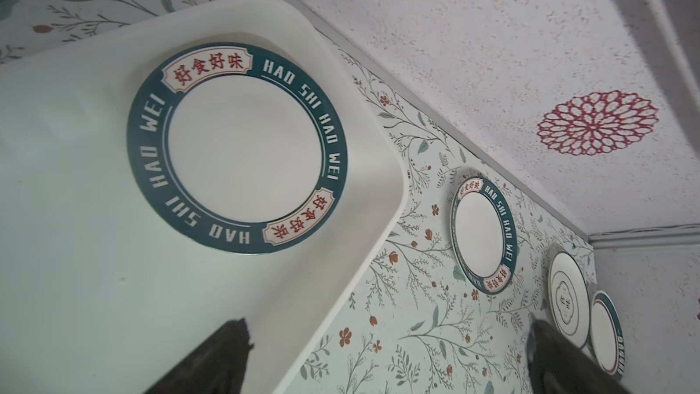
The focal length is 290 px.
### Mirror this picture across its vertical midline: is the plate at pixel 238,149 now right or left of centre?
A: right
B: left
A

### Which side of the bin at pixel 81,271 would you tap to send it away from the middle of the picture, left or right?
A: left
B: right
B

